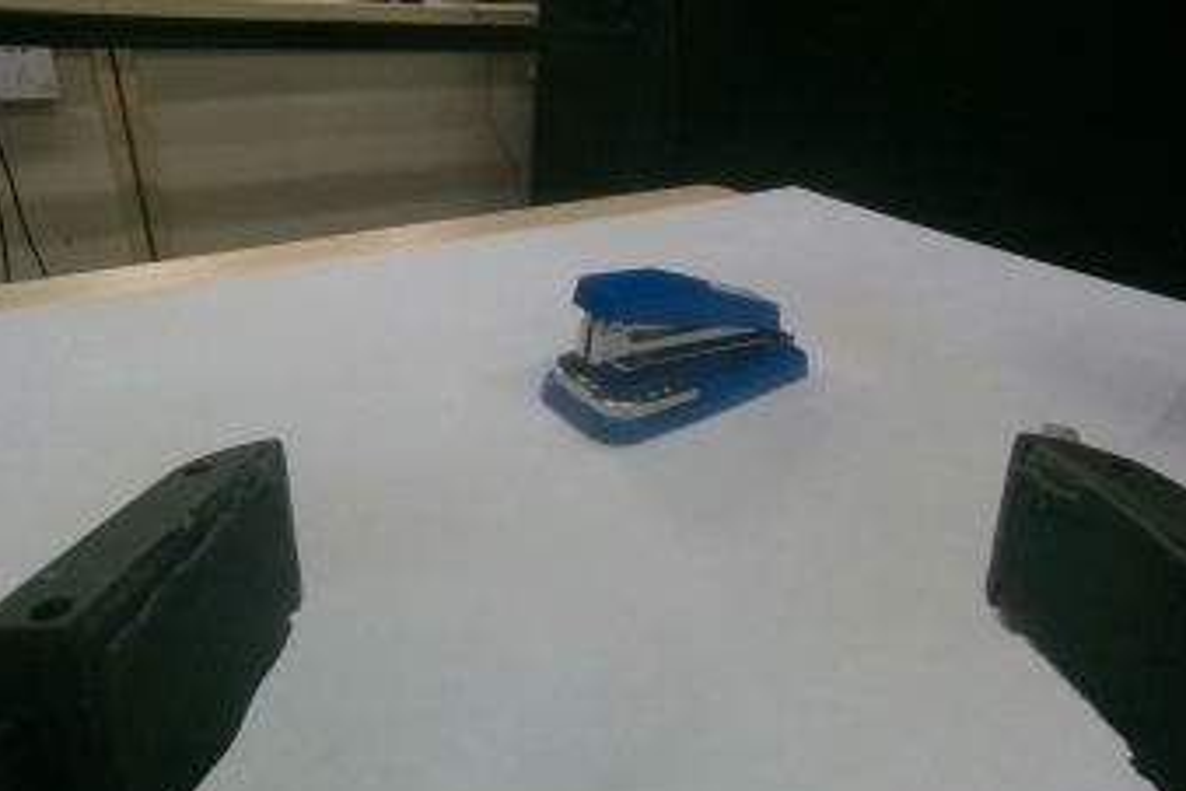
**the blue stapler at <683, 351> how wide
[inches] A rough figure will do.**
about 3 inches

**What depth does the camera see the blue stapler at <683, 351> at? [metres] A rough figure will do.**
about 0.34 metres

